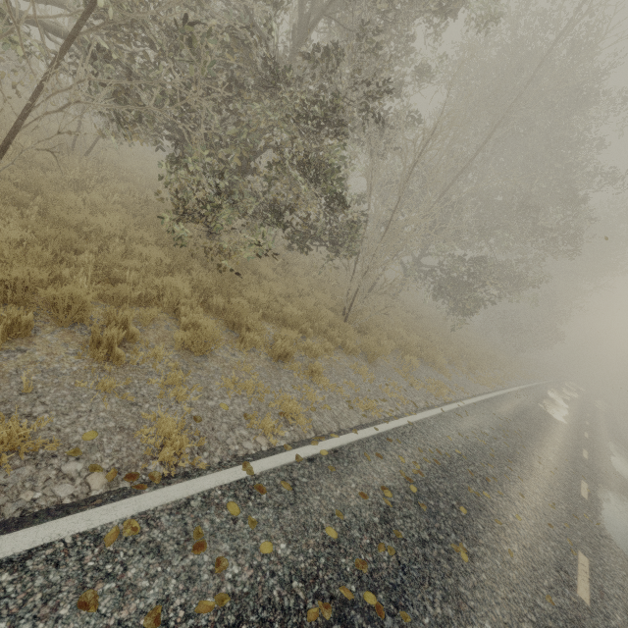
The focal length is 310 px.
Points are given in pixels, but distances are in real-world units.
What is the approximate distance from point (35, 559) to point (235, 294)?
21.3 feet

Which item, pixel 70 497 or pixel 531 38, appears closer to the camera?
pixel 70 497

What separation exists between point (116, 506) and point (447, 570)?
12.8 feet

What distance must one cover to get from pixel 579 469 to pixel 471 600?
9.91 meters

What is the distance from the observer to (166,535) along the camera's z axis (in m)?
2.72

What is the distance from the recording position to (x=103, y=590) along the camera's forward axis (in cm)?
222

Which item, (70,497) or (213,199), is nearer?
(70,497)

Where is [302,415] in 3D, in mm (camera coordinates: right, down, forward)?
(-198, 1783, 5512)

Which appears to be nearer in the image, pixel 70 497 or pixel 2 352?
pixel 70 497

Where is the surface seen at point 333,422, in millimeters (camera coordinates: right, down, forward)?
(352, 1992, 5770)

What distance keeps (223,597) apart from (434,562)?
275 cm

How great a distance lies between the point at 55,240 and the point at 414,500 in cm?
746

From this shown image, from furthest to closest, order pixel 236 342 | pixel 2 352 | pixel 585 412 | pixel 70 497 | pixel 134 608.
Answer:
pixel 585 412, pixel 236 342, pixel 2 352, pixel 70 497, pixel 134 608

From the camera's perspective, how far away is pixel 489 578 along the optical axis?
4.14 meters

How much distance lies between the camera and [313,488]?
13.1ft

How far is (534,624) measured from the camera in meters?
3.87

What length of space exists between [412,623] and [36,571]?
3.29 meters

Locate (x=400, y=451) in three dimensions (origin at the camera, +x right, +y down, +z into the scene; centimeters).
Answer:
(160, 255, 580)

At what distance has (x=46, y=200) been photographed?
6570mm

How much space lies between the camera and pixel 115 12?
6.39m

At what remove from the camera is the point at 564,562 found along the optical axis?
5.36 meters

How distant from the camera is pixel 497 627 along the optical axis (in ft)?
11.7

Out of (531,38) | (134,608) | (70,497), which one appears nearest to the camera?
(134,608)
